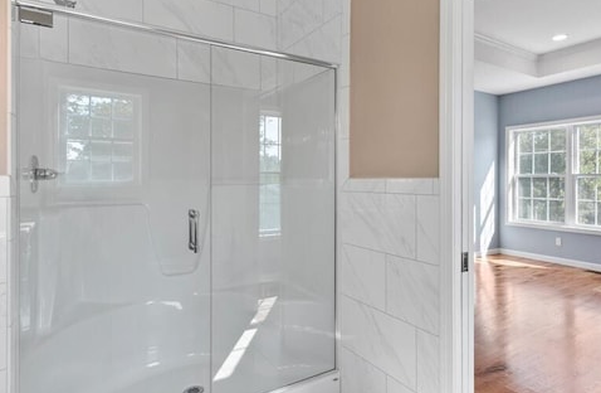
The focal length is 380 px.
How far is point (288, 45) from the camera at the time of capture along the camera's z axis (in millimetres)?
2658

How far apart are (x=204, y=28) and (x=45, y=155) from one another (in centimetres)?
124

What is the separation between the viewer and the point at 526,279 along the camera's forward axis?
4.31 metres

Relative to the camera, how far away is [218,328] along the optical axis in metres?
2.37

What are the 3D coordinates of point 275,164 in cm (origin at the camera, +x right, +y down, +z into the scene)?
(-15, -21, 242)

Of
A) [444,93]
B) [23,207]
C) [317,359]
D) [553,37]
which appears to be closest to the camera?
[444,93]

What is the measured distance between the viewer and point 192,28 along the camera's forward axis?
2.56m

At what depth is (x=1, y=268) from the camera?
1.33 m

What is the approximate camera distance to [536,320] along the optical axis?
3.06 m

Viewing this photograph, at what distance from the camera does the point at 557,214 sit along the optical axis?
16.6ft

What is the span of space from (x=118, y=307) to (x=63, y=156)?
91cm

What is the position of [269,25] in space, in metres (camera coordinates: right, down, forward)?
(-0.22, -1.26, 2.79)

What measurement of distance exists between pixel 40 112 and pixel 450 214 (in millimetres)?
2053

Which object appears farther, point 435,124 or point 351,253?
point 351,253

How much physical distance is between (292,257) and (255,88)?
3.60ft

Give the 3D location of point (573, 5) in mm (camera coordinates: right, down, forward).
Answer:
(2367, -1647, 3023)

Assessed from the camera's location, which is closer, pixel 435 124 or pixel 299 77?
pixel 435 124

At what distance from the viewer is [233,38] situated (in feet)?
8.82

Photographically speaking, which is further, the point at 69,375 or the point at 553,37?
the point at 553,37

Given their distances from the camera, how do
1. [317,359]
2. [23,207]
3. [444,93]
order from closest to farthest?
[444,93] → [23,207] → [317,359]

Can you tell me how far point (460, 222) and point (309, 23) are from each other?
164 centimetres

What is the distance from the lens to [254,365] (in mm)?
2223

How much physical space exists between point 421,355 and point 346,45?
158cm
